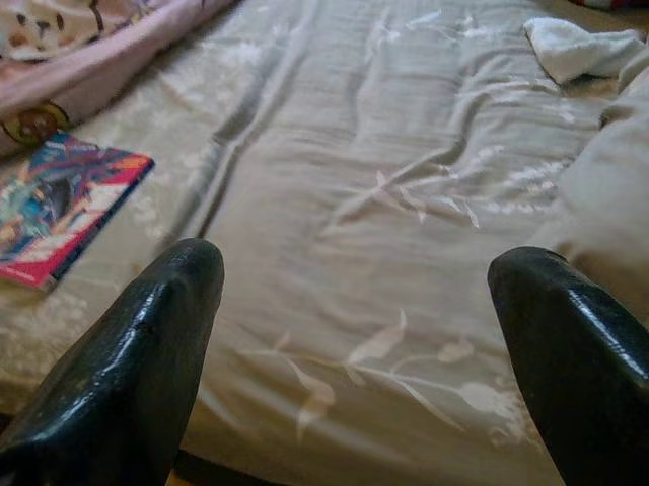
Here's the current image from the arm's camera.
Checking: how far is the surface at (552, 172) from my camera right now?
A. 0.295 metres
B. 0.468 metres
B. 0.468 metres
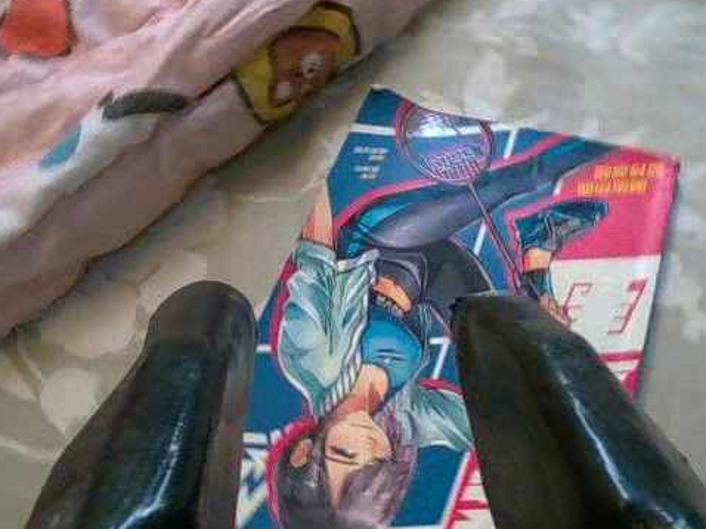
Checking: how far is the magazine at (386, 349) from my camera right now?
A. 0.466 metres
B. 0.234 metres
B. 0.234 metres
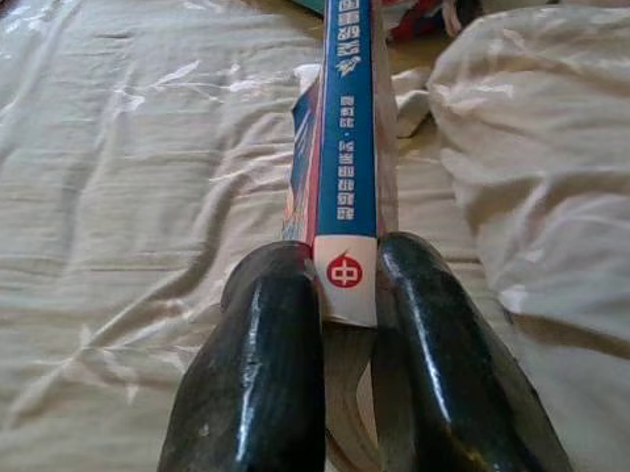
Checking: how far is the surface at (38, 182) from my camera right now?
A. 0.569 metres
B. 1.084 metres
A. 0.569 metres
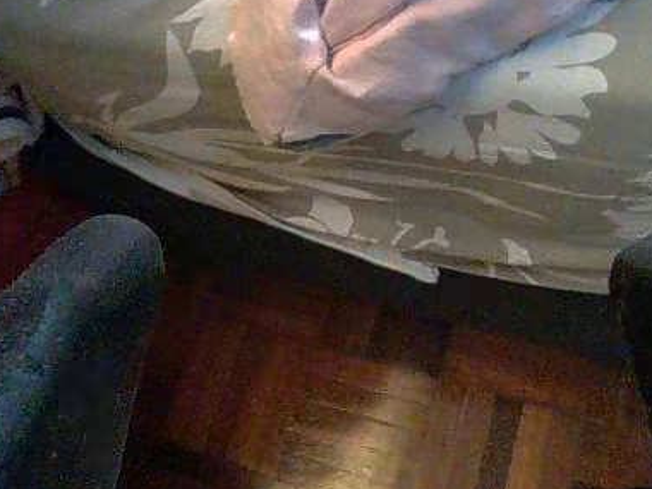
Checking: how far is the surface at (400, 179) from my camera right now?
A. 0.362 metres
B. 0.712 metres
A. 0.362 metres
